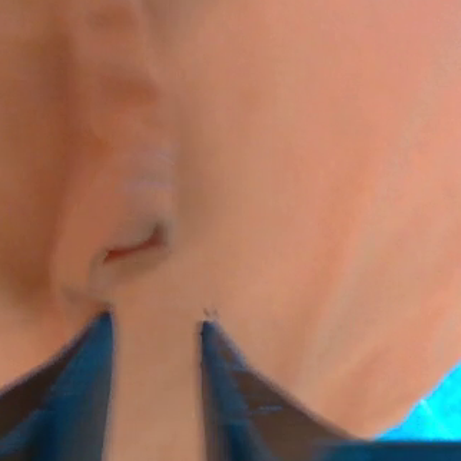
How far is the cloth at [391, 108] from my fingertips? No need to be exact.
11 cm.
